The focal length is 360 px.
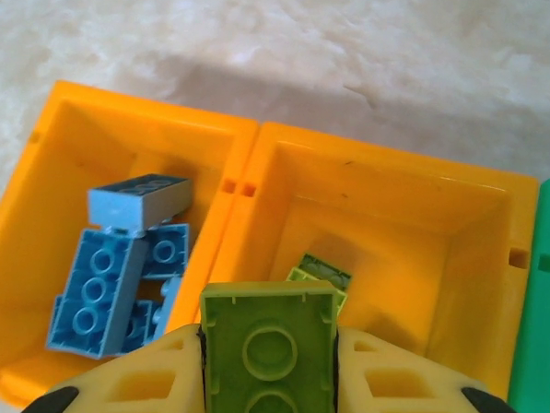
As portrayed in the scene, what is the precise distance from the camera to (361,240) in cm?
22.5

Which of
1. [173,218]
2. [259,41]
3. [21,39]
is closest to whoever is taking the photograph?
[173,218]

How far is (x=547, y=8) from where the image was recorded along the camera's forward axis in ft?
0.826

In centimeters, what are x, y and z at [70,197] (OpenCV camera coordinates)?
(-12.3, -0.5, 21.4)

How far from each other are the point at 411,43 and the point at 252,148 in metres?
0.166

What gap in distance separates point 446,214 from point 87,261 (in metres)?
0.197

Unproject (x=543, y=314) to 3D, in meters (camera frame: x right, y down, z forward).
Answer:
(0.099, 0.040, 0.134)

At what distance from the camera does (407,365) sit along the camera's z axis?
6.9cm

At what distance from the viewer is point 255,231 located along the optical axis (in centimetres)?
17.5

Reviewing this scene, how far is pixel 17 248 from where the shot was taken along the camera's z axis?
190 millimetres

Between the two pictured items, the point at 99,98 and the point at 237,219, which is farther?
the point at 99,98

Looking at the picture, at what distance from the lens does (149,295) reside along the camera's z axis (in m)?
0.225

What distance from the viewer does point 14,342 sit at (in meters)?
0.198

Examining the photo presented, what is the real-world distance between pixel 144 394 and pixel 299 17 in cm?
28.3

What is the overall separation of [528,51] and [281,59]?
168mm

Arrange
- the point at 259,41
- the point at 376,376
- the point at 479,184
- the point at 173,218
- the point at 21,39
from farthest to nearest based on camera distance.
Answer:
the point at 21,39, the point at 259,41, the point at 173,218, the point at 479,184, the point at 376,376

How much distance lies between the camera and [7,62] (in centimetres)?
31.3

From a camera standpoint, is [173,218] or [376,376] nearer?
[376,376]

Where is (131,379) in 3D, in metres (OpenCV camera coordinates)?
(-0.026, 0.032, 0.065)

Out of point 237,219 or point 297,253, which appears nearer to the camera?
point 237,219

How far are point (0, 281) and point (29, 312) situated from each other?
0.030 m

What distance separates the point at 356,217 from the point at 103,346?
16.1 cm

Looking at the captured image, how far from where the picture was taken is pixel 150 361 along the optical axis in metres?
0.072
